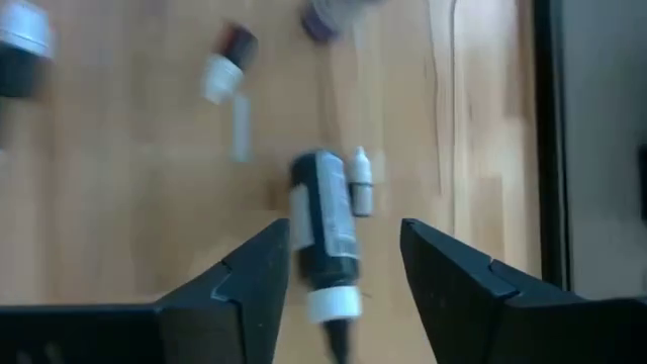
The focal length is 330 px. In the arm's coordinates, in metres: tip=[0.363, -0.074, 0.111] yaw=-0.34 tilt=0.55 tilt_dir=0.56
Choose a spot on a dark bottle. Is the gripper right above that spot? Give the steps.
Dark bottle: at (326, 235)
Going straight down, the gripper lands at: (273, 218)
Offset right in the picture ≈ 0.015 m
Offset up in the picture ≈ -0.005 m
Picture right, in the arm's axes = (cos(yaw), sin(yaw)) = (cos(-0.34), sin(-0.34)) = (0.943, -0.333)
Picture up, in the arm's axes = (-sin(yaw), cos(yaw)) = (0.333, 0.943)
Move = offset right × picture right + offset up × picture up = 0.015 × (0.943, -0.333) + (-0.005) × (0.333, 0.943) = (0.012, -0.010) m
Goal = tip + move = (0.363, -0.074) + (0.012, -0.010) = (0.375, -0.084) m
Distance to move = √(0.012² + (-0.010)²) = 0.016 m
Lined up (within 0.02 m)? 0.016 < 0.02, so yes
